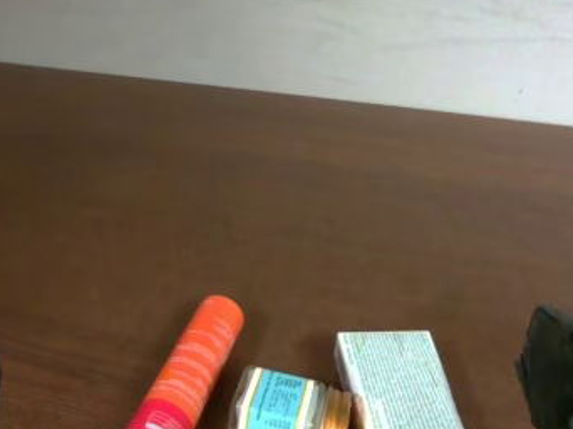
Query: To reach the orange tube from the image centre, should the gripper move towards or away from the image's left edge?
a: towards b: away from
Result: a: towards
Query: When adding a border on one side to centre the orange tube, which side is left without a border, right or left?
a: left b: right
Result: b: right
